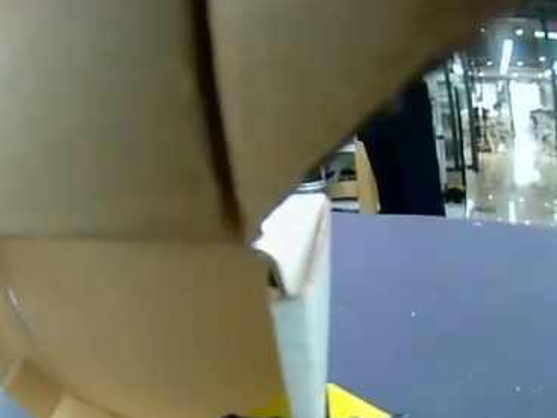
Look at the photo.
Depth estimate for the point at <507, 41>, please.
About 310.9 cm.

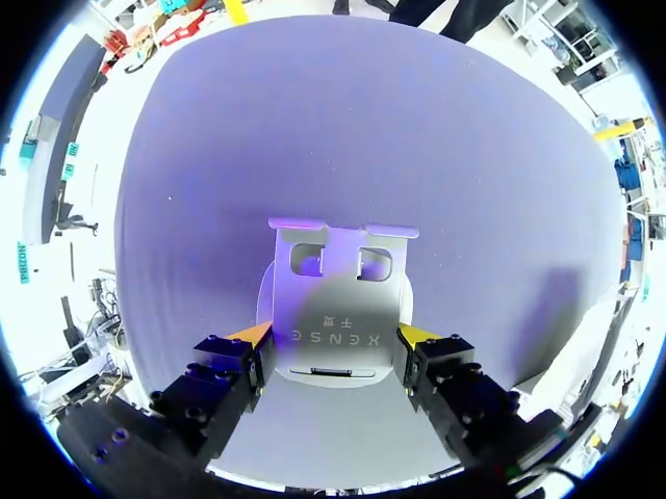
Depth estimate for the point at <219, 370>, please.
About 6.1 cm.

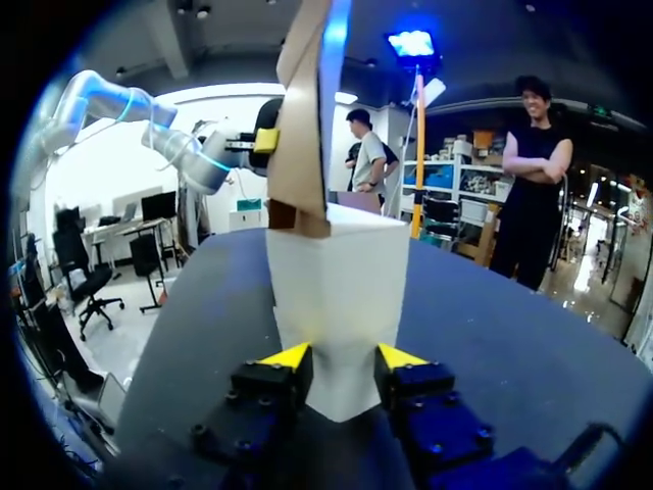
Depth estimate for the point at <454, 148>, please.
About 227.3 cm.

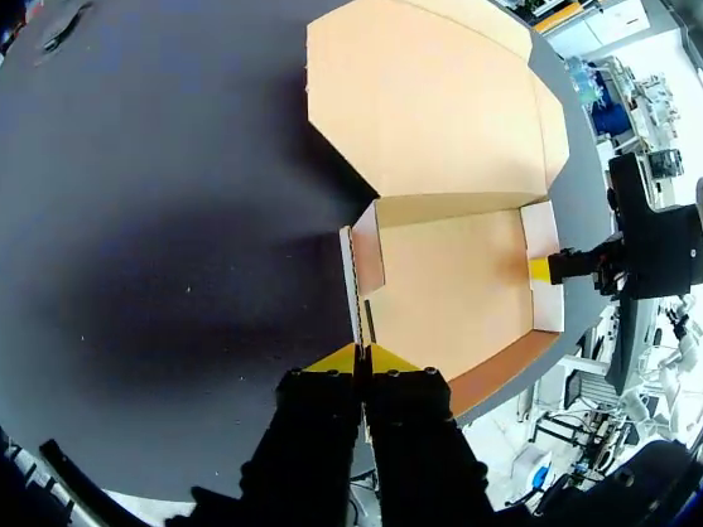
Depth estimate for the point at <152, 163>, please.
About 12.4 cm.

